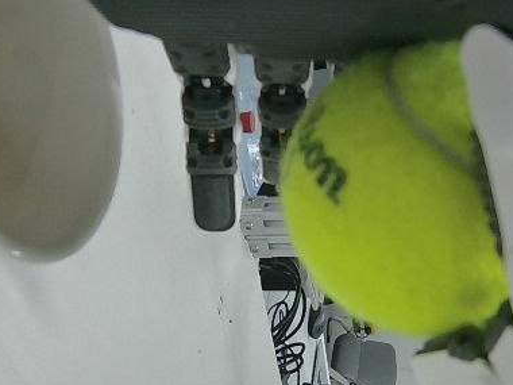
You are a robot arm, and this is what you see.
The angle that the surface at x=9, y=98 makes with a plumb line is 4 deg.
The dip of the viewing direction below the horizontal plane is 14 deg.
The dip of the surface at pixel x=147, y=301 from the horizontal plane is 0 deg.
